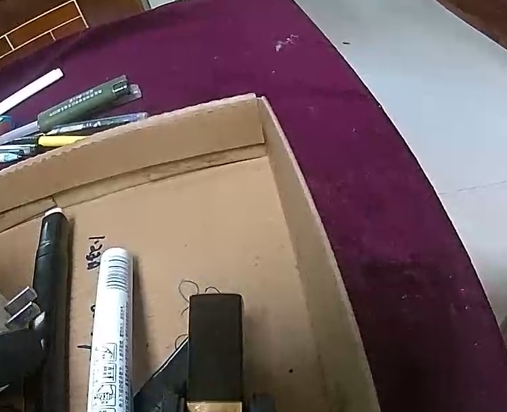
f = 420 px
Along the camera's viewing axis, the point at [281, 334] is 15.2 centimeters out.
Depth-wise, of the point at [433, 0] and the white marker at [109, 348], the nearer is the white marker at [109, 348].
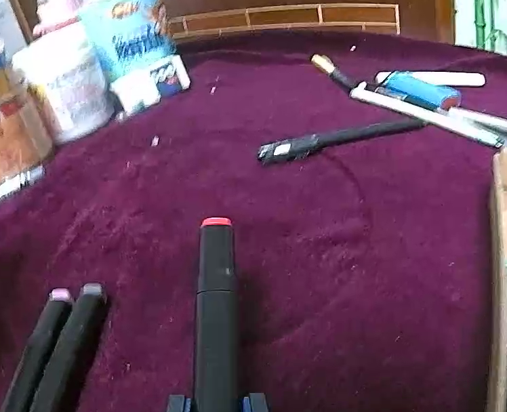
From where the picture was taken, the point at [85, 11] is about 40.7 centimeters away.
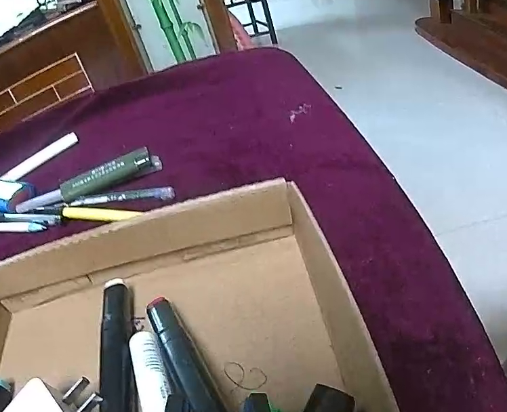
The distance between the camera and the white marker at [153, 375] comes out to 16.4 centimeters.
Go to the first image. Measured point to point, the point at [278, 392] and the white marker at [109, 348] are 6.2 centimeters apart.
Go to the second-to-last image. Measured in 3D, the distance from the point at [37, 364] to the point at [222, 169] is 18.4 centimeters.
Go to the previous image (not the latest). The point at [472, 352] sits 15.4 centimeters from the camera.
